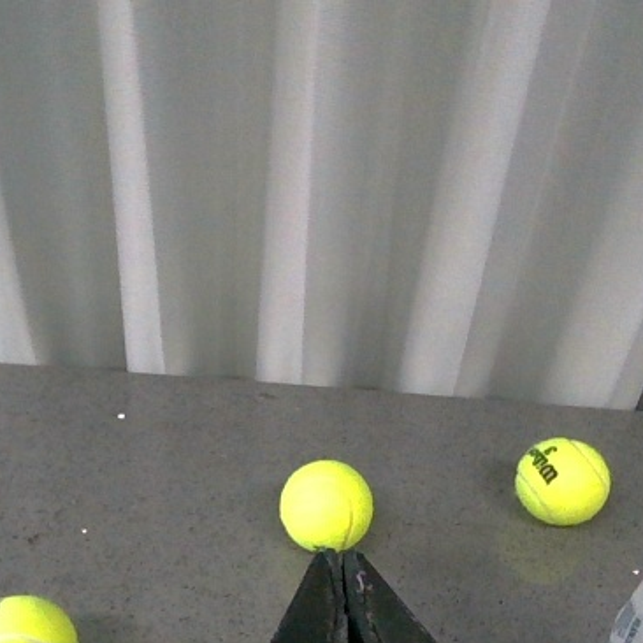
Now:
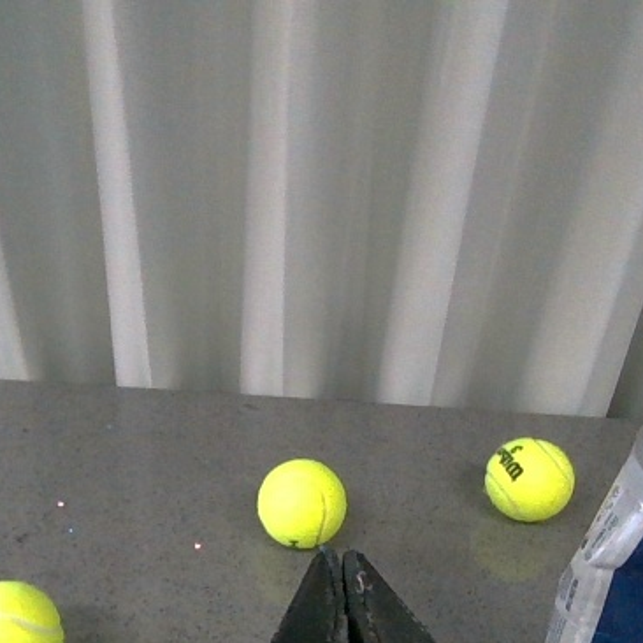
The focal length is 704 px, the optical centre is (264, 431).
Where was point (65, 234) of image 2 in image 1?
[75, 213]
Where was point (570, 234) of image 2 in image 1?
[607, 220]
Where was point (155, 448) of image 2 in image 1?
[169, 441]
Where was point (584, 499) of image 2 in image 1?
[616, 501]
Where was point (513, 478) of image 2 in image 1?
[547, 482]
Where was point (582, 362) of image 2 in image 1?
[614, 355]
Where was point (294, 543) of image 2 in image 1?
[318, 549]
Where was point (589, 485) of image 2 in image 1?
[621, 485]
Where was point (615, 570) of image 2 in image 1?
out of view
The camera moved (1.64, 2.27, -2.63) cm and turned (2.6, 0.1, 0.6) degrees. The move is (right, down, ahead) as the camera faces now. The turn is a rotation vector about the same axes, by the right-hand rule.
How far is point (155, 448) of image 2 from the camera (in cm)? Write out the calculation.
Same point in image 1: (169, 441)
Lens distortion: small
Without the rotation = (169, 441) rotated by (-2.6, -0.1, -0.6) degrees = (168, 474)
Parallax in y = 474 - 448 = 26 px
Pixels from centre = 474 - 431 = 43 px
Depth = (focal length · move down - pixels from centre · move ahead) / parallax = (704 · 2.27 - 43 · (-2.63)) / 26 = (1598.08 - (-113.09)) / 26 = 1711.17 / 26 = 65.8 cm
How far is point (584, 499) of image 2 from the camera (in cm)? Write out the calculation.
Same point in image 1: (616, 501)
Lens distortion: small
Without the rotation = (616, 501) rotated by (-2.6, -0.1, -0.6) degrees = (617, 530)
Parallax in x = 617 - 584 = 33 px
Pixels from centre = 617 - 264 = 353 px
Depth = (focal length · move right - pixels from centre · move ahead) / parallax = (704 · 1.64 - 353 · (-2.63)) / 33 = (1154.56 - (-928.39)) / 33 = 2082.95 / 33 = 63.1 cm
